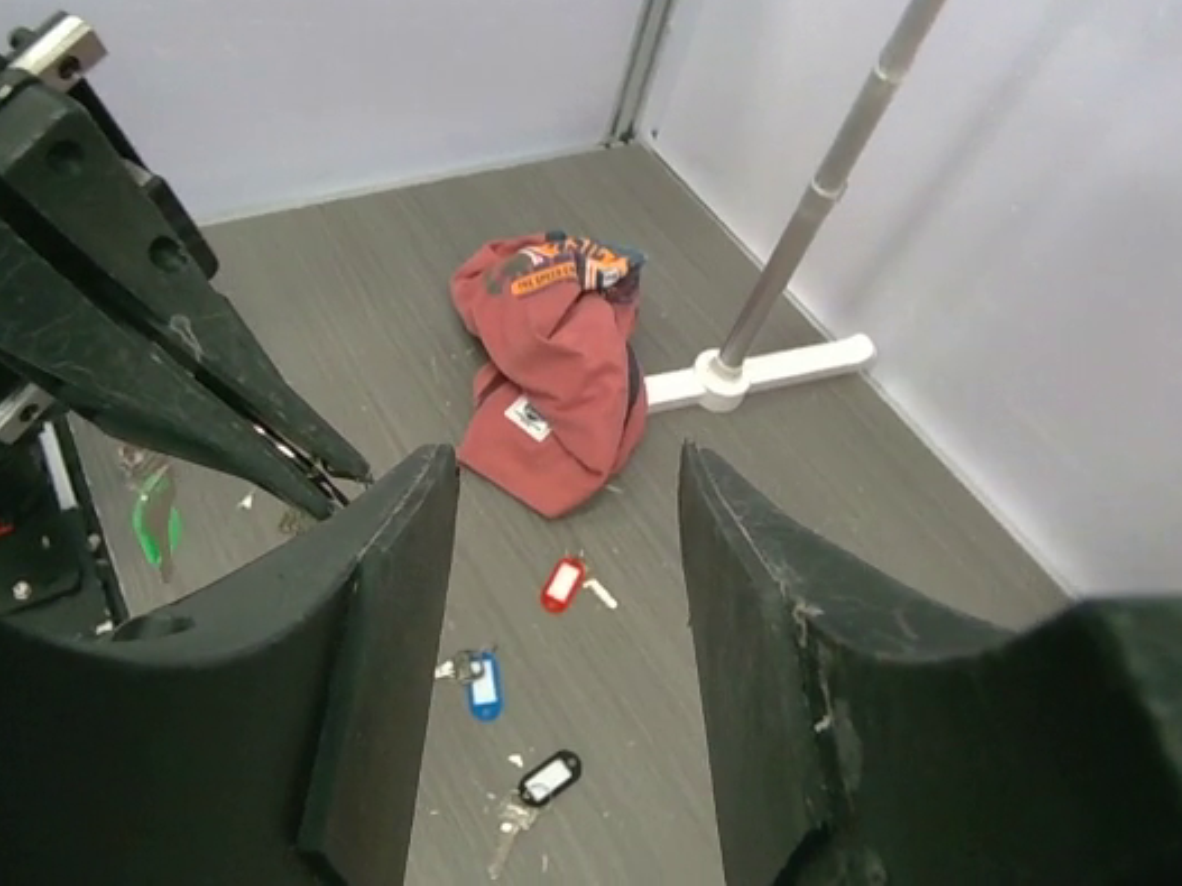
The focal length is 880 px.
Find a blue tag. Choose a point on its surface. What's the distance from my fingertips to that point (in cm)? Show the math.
Where the fingertips would meet: at (564, 463), depth ≈ 14.9 cm
Blue tag: at (483, 694), depth ≈ 61.2 cm
Ahead = object depth - fingertip depth = 61.2 - 14.9 = 46.3 cm
Right of the fingertips ≈ -6.4 cm
Down from the fingertips ≈ 21.7 cm
Total distance = √(ahead² + right² + down²) = √(46.3² + (-6.4)² + 21.7²) = 51.5 cm
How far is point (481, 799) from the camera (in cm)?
56.9
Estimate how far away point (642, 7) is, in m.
1.04
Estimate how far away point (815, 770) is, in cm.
6.6
